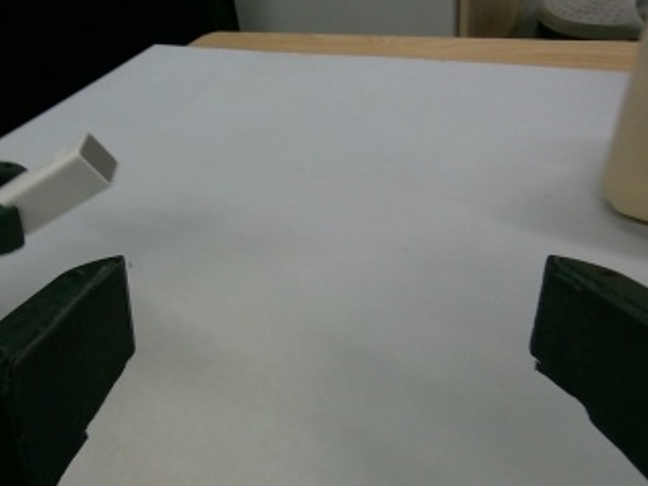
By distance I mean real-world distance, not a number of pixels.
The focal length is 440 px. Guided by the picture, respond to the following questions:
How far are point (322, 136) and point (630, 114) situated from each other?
196 mm

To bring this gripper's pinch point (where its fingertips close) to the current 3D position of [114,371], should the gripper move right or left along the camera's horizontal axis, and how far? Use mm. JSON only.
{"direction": "left", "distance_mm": 40}

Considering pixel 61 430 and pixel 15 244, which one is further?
pixel 15 244

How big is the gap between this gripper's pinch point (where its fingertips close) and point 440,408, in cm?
9.7

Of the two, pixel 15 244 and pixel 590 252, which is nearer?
pixel 15 244

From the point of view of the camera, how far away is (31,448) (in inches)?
2.27

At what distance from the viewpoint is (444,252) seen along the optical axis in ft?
0.764

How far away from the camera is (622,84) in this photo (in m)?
0.312

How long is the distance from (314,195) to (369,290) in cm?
8.9

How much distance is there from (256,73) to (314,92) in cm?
9.3

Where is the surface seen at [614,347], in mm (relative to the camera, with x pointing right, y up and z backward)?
(49, -18, -77)

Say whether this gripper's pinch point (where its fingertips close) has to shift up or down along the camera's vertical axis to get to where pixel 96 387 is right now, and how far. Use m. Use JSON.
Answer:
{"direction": "down", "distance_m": 0.019}

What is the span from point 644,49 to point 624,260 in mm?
90

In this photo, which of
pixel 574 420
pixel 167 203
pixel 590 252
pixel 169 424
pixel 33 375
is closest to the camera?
pixel 33 375

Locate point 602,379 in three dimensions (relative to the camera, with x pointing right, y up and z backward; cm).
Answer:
(4.8, -2.4, -8.0)

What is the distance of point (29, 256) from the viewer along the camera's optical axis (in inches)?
11.76

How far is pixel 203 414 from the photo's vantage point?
19.0cm

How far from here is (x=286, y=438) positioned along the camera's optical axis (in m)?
0.177

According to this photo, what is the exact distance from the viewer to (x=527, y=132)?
0.292 m

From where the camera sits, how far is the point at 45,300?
0.226 feet

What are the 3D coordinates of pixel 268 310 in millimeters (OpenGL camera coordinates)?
(-29, -35, -225)

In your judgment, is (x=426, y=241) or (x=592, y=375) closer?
(x=592, y=375)

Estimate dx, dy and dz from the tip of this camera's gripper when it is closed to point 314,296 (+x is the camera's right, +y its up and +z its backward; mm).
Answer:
(-6, -21, -114)

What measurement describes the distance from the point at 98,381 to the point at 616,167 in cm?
22.8

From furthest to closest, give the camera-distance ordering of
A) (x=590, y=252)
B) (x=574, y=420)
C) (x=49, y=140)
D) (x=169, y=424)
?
1. (x=49, y=140)
2. (x=590, y=252)
3. (x=169, y=424)
4. (x=574, y=420)

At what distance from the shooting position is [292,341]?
0.210 m

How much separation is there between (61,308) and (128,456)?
0.484ft
